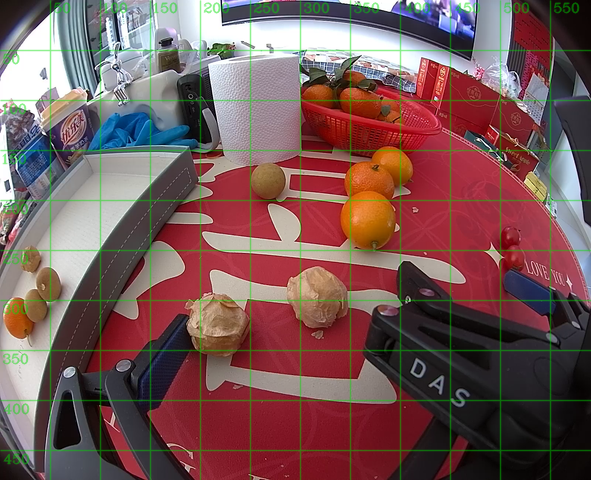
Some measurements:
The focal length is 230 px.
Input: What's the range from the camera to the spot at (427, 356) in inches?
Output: 2 inches
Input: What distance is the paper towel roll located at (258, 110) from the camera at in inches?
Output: 6 inches
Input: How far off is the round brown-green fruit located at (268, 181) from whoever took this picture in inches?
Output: 6 inches
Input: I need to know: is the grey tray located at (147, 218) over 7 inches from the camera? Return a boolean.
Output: false
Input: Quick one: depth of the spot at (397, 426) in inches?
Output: 3 inches
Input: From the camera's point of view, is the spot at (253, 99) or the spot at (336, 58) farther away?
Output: the spot at (336, 58)
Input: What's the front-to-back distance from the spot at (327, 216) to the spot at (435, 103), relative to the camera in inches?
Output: 30 inches
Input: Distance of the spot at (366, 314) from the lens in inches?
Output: 5 inches
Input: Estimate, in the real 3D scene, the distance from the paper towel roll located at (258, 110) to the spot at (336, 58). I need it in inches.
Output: 55 inches
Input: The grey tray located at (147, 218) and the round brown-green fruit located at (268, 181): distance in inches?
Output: 3 inches
